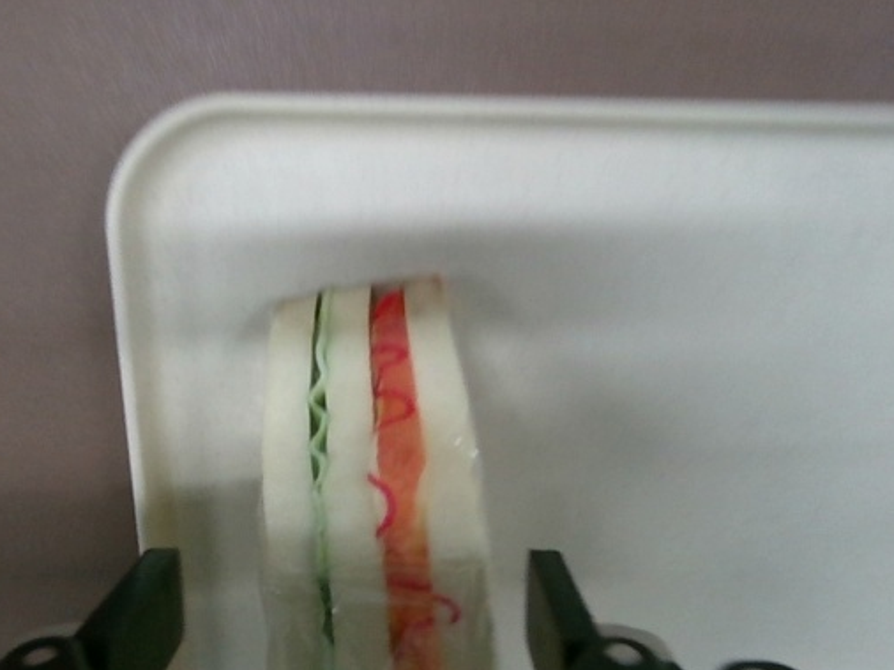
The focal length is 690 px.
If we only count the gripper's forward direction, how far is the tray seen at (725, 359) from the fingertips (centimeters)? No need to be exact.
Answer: 5
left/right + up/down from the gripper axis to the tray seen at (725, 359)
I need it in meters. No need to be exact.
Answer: 0.11 right, then 0.04 up
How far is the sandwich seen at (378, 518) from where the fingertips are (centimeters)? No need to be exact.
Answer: 2
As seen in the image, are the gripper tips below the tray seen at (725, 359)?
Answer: yes
